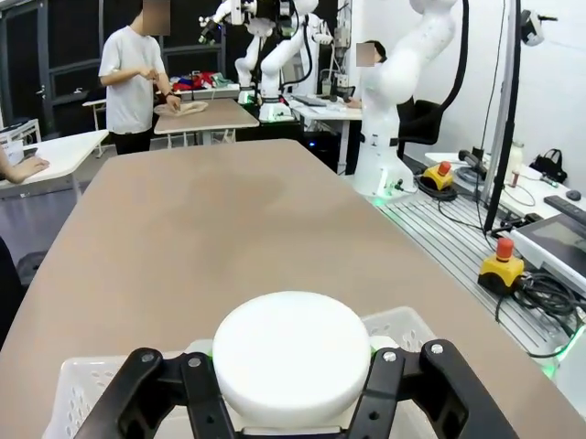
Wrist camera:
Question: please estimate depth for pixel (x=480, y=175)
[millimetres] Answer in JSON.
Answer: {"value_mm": 1029}

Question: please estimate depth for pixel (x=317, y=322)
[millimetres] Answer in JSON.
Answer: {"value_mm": 110}

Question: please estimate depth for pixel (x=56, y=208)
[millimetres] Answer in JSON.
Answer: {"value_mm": 2612}

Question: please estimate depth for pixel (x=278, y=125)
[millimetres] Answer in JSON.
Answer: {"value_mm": 2023}

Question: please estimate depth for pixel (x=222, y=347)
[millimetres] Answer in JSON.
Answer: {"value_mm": 103}

